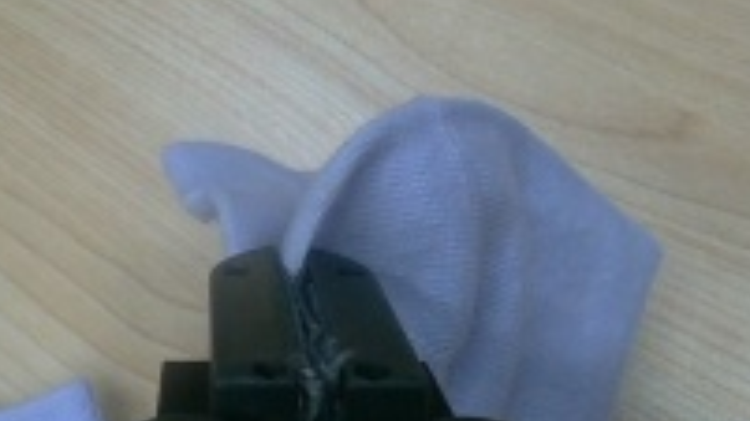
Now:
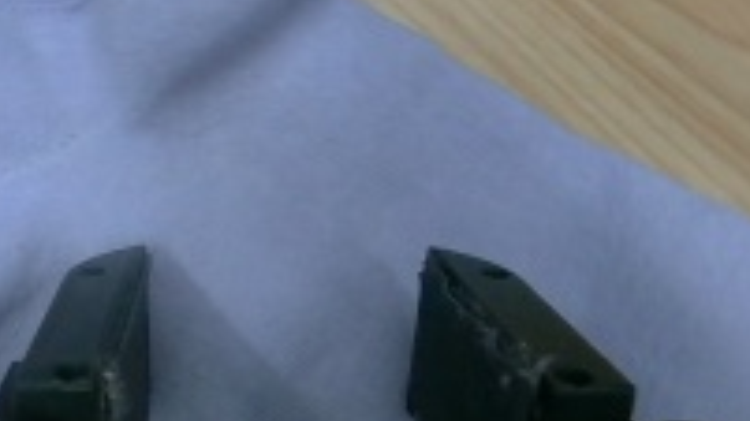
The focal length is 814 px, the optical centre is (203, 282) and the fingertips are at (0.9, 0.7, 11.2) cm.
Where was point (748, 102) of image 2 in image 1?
out of view
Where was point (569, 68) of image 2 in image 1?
[711, 288]
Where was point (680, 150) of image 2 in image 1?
out of view
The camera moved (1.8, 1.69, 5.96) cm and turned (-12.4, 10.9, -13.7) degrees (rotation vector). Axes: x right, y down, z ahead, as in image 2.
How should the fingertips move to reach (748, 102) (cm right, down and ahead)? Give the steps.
Same point in image 1: out of view, so can't triangulate
Depth: about 11.9 cm
Right of the camera = (x - centre x) * depth / focal length = (748 - 203) * 11.9 / 814 = 8.0 cm
Down from the camera = (y - centre y) * depth / focal length = (102 - 282) * 11.9 / 814 = -2.6 cm
From the fingertips = (right, down, depth) - fingertips = (8.0, -2.6, 11.9) - (0.9, 0.7, 11.2) = (7.1, -3.3, 0.7) cm
Is that point where the fingertips would close? no
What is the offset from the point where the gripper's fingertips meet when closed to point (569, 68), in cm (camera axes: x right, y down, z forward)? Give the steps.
Same point in image 1: (711, 288)
Lens distortion: small
With the camera's turn undone = (711, 288) rotated by (12.4, -10.9, 13.7) degrees = (526, 212)
Shift in y = 212 - 68 = 144 px
Pixels from centre = 212 - 282 = -70 px
Depth = (focal length * move down - pixels from centre * move ahead) / shift = (814 * 1.69 - (-70) * 5.96) / 144 = (1375.66 - (-417.2)) / 144 = 1792.86 / 144 = 12.5 cm
Right of the camera = (x - centre x) * depth / focal length = (569 - 203) * 12.5 / 814 = 5.6 cm
Down from the camera = (y - centre y) * depth / focal length = (68 - 282) * 12.5 / 814 = -3.3 cm
From the fingertips = (right, down, depth) - fingertips = (5.6, -3.3, 12.5) - (0.9, 0.7, 11.2) = (4.7, -4.0, 1.3) cm
Is that point where the fingertips would close? no
